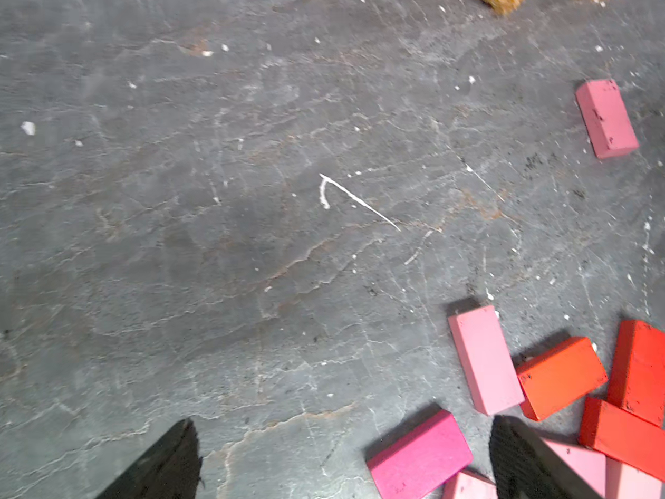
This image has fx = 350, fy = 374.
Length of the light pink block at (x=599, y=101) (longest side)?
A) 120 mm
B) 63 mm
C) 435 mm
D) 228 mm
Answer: B)
